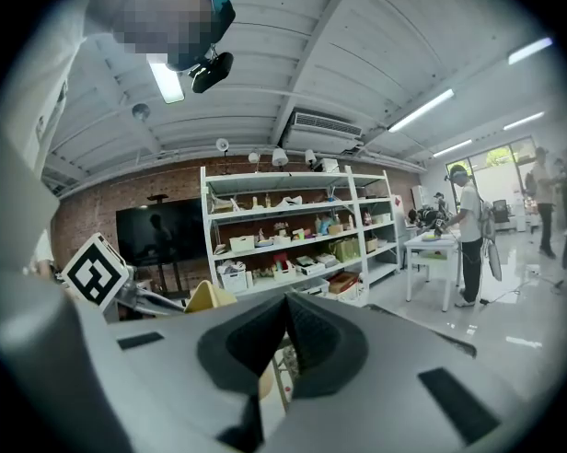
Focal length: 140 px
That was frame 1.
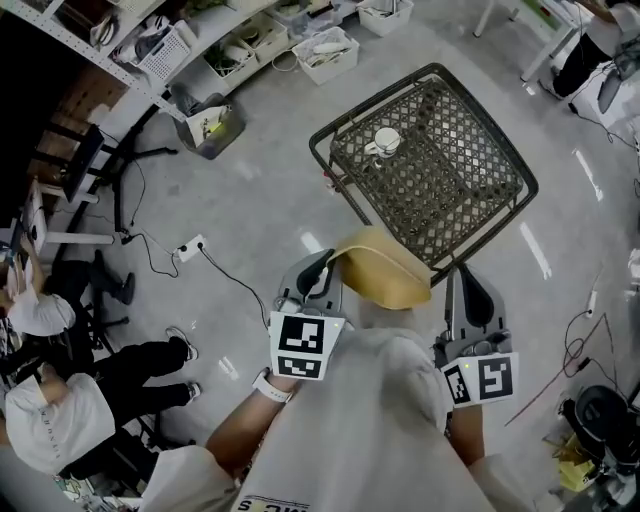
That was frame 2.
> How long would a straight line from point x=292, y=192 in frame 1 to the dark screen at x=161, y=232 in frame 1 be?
6.4 ft
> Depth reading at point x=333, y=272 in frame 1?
7.6 ft
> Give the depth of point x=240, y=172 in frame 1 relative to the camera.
6.9 ft
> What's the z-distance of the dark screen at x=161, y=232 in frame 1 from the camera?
4.4 ft
